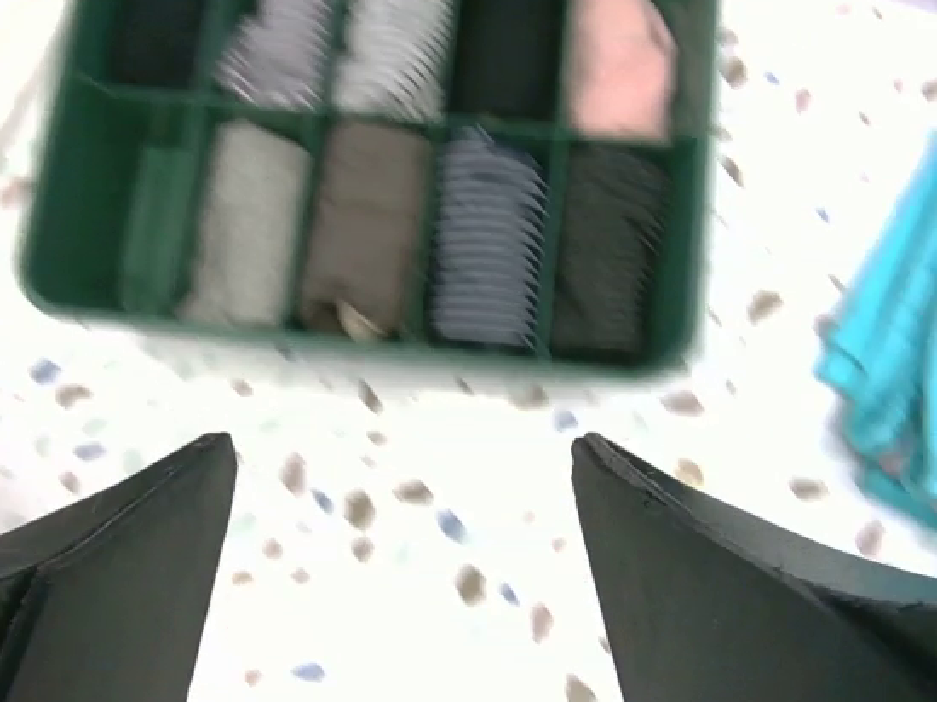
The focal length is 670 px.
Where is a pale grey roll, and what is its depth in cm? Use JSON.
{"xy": [249, 229], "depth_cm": 33.5}
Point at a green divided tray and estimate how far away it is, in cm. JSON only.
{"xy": [113, 220], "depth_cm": 37.3}
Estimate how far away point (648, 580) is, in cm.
10.3
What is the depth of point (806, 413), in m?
0.36
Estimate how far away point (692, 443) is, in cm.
35.9
